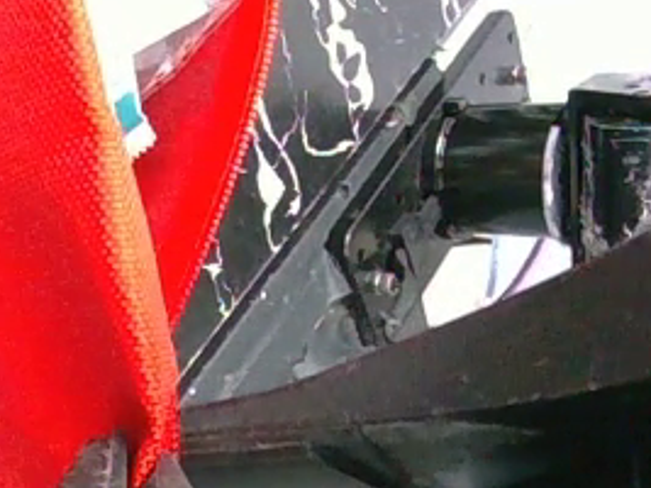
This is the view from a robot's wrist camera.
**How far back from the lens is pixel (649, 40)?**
75cm.

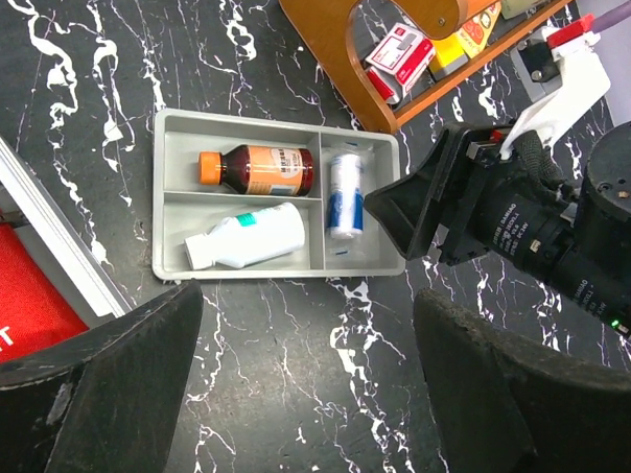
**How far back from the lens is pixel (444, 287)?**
46cm.

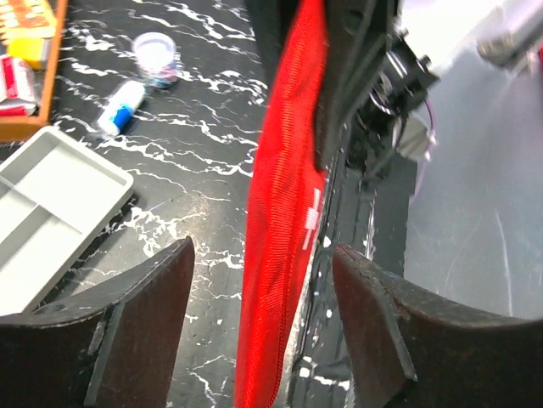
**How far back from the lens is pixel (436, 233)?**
49cm.

